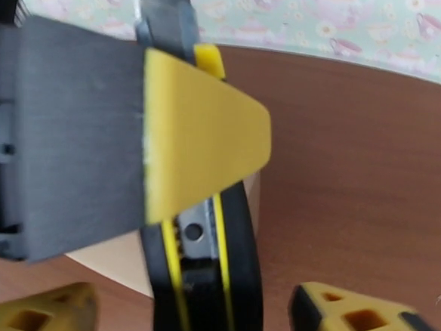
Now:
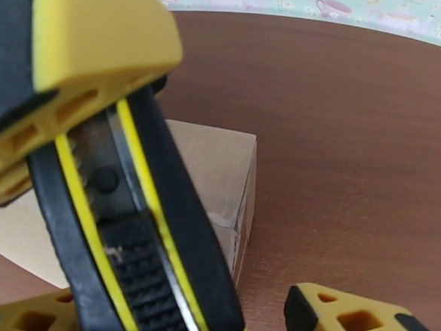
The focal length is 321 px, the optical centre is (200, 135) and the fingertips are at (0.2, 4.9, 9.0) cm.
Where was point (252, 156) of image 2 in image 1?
[256, 177]
